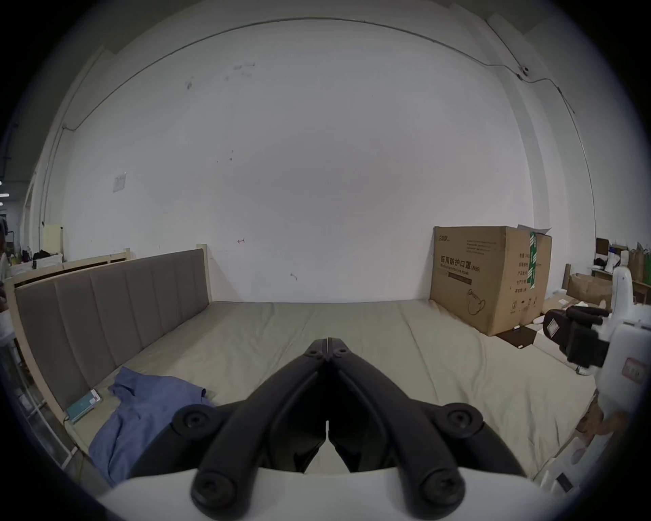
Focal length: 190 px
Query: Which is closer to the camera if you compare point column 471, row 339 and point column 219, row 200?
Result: Point column 471, row 339
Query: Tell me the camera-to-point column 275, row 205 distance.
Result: 43.6 in
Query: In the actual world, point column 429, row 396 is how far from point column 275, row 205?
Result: 45.6 in
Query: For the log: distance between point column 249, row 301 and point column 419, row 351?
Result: 40.0 in
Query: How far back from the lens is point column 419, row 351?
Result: 23.9 in
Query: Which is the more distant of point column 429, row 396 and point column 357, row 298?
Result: Point column 357, row 298
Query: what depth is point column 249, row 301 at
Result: 46.1 in
